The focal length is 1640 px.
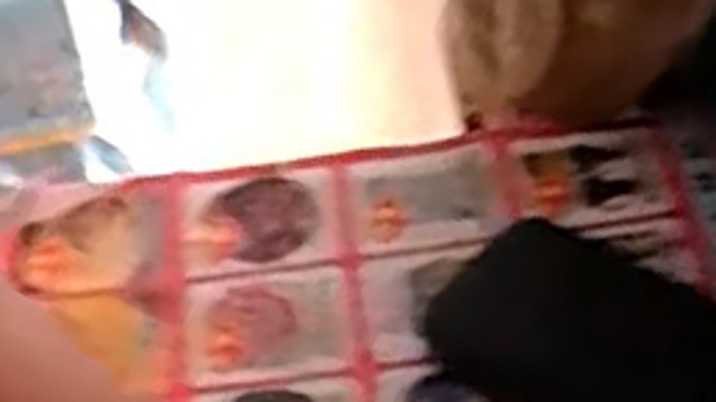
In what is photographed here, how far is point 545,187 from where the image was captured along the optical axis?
0.545 metres

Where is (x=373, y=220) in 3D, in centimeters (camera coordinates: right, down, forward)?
(0.5, 0.6, 53.9)

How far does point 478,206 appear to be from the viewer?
1.749 feet

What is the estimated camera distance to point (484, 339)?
1.624 ft

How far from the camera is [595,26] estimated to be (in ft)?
1.782

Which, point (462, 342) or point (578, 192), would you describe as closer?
point (462, 342)

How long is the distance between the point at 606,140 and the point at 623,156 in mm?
11

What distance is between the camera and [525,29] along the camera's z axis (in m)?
0.597

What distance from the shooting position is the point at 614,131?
1.821 feet

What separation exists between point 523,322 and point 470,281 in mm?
23

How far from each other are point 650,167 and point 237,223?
138mm

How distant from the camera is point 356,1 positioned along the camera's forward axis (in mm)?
2030

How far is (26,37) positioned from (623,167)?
64.3cm

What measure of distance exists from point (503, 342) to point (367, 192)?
0.082 m

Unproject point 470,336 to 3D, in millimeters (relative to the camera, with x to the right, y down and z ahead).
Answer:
(34, 41, 497)

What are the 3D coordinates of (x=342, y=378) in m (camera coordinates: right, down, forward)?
(-0.004, 0.053, 0.490)

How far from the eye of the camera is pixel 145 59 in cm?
123.3

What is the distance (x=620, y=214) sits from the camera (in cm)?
53.3

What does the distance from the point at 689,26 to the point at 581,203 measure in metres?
0.069
